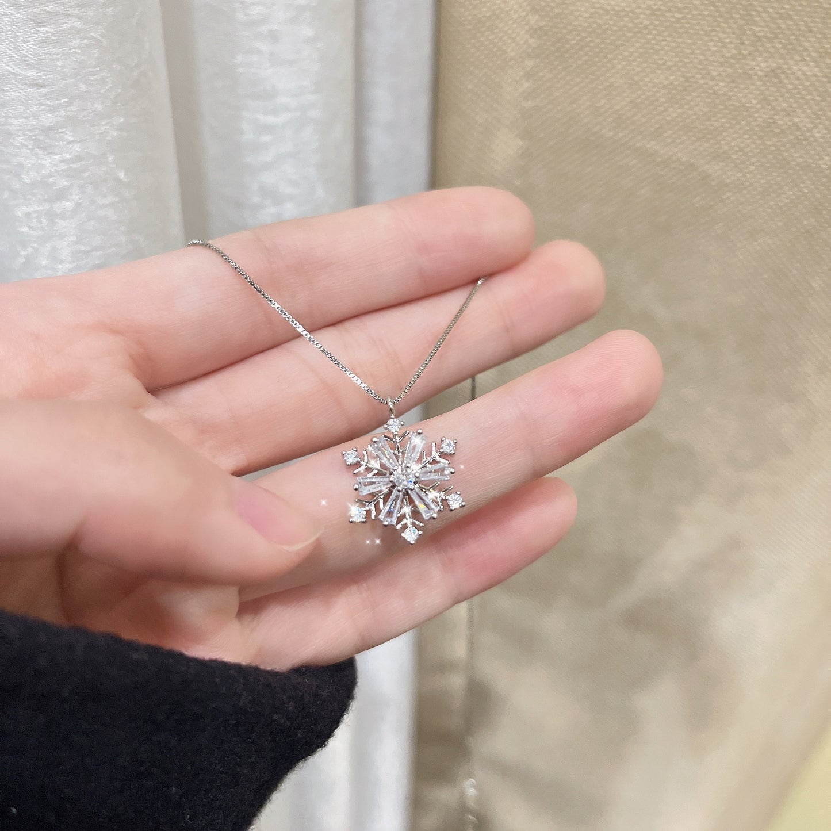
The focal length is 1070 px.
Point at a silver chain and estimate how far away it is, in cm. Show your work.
Location: (332, 356)
Endpoints: (188, 244), (427, 364)
Apparent size = √((427 − 188)² + (364 − 244)²) = 267 px
Physical size ≈ 4.2 cm
Distance from the camera = focal length × physical size / apparent size = 1070 × 4.2 / 267 = 16.8 cm
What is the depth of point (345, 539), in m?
0.157
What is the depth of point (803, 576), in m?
0.199
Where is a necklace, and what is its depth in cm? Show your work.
Location: (392, 451)
Endpoints: (200, 239), (435, 519)
Apparent size = √((435 − 200)² + (519 − 239)²) = 366 px
Physical size ≈ 5.4 cm
Distance from the camera = focal length × physical size / apparent size = 1070 × 5.4 / 366 = 15.8 cm
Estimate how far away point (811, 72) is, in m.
0.159
